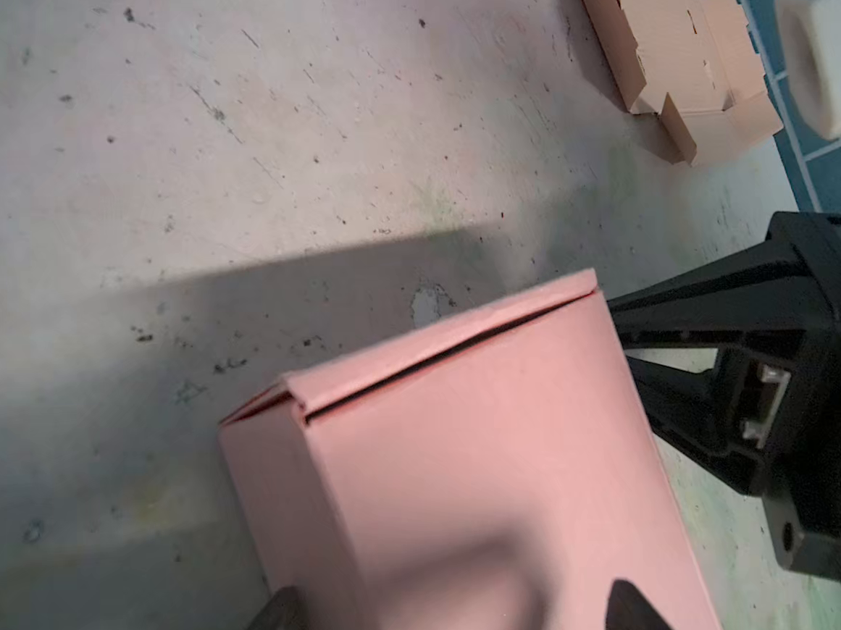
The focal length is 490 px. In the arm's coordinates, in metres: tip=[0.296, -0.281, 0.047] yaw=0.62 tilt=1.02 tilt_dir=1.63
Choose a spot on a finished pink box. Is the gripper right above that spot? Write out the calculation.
Finished pink box: at (449, 471)
Spot straight below the gripper: (447, 606)
Error right in the image ≈ -0.004 m
Error up in the image ≈ 0.022 m
Image right, in the arm's axes = (cos(yaw), sin(yaw)) = (cos(0.62), sin(0.62)) = (0.814, 0.581)
Image up, in the arm's axes = (-sin(yaw), cos(yaw)) = (-0.581, 0.814)
Move = error right × image right + error up × image up = -0.004 × (0.814, 0.581) + 0.022 × (-0.581, 0.814) = (-0.016, 0.016) m
Goal = tip + move = (0.296, -0.281) + (-0.016, 0.016) = (0.280, -0.265) m
Length of the move = √((-0.016)² + 0.016²) = 0.023 m
Lined up (within 0.02 m)? 0.023 ≥ 0.02, so no
